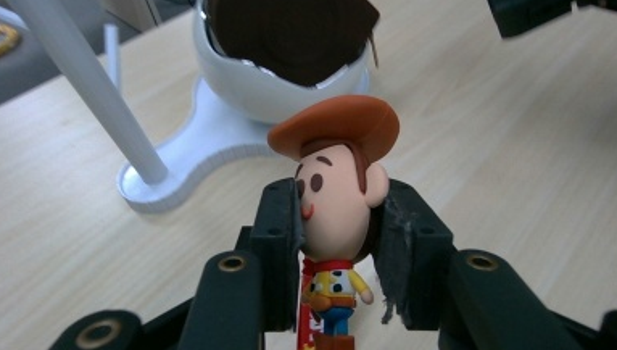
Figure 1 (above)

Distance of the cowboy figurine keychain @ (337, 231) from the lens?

0.090m

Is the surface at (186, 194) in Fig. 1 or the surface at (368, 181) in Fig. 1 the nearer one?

the surface at (368, 181) in Fig. 1

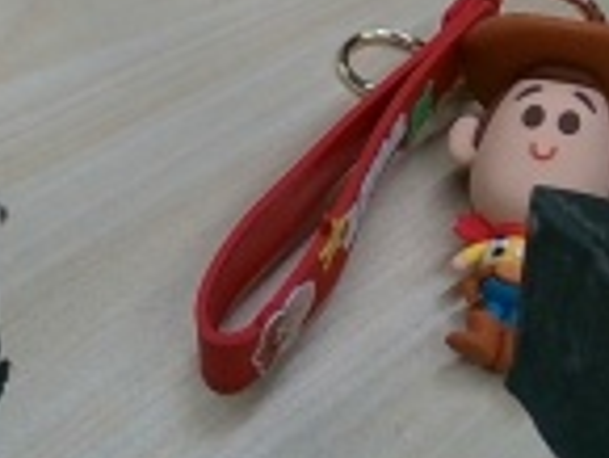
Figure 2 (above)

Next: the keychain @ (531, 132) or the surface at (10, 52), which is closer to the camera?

the keychain @ (531, 132)

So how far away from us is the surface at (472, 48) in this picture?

0.188m

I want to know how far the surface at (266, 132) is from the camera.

0.194m

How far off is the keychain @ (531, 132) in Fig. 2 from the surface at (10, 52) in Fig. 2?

0.112m

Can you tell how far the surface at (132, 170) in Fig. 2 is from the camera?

0.181m

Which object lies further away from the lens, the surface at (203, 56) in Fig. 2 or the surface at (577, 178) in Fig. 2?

the surface at (203, 56) in Fig. 2

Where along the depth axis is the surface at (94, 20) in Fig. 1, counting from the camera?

1.772m

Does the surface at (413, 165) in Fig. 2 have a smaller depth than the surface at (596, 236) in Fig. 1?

yep

